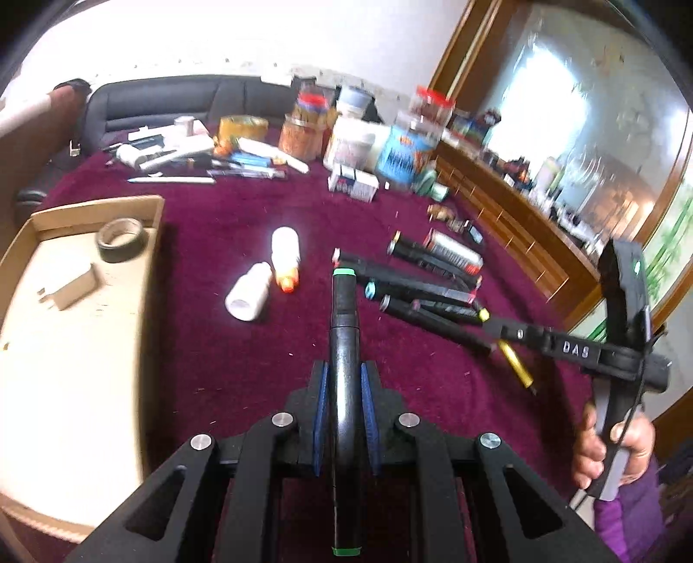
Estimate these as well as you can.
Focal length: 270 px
Who is nearer to the camera, the point at (270, 329) or the black green-capped marker @ (344, 347)?
Options: the black green-capped marker @ (344, 347) | the point at (270, 329)
Answer:
the black green-capped marker @ (344, 347)
Given the point at (369, 373) and the point at (210, 448), return the one closer to the camera.
Options: the point at (210, 448) | the point at (369, 373)
Answer:
the point at (210, 448)
Which of the point at (214, 380) or the point at (370, 110) is the shorter distance from the camera?
Options: the point at (370, 110) | the point at (214, 380)
Answer:
the point at (214, 380)
In this picture, how far from the camera is the point at (545, 410)?
Options: 36.2 in | 9.5 in | 18.5 in
Answer:
9.5 in
